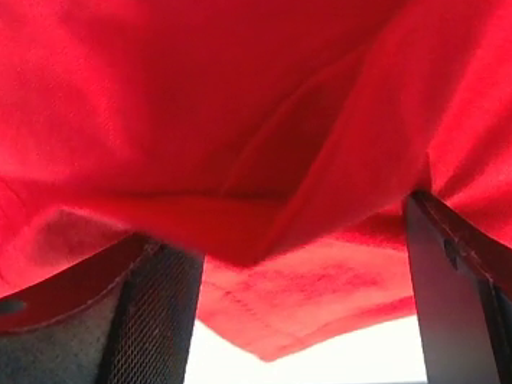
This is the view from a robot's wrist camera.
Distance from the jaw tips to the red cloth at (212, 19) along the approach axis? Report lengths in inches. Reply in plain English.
Counting only the direction the gripper points, the red cloth at (212, 19) is ahead of the jaw tips by 0.2 in.

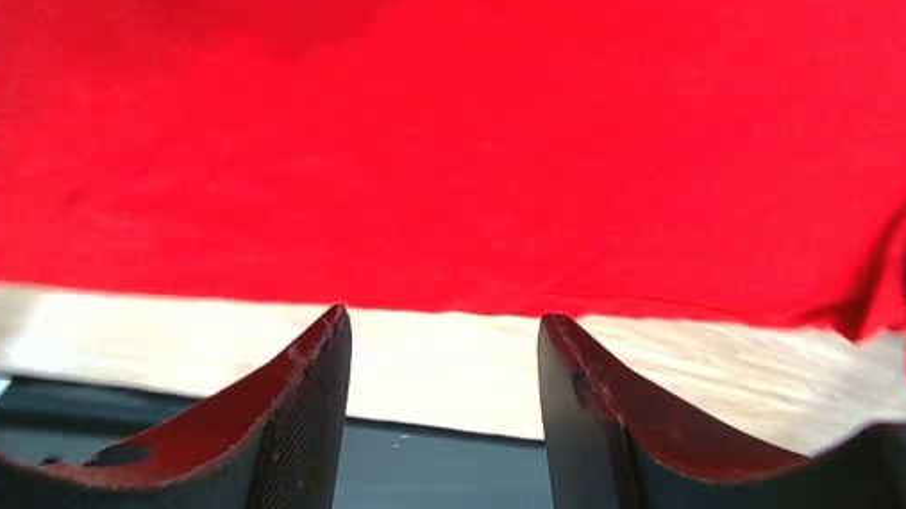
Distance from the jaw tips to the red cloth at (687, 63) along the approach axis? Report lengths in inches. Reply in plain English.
Counting only the direction the gripper points, the red cloth at (687, 63) is ahead of the jaw tips by 4.0 in.

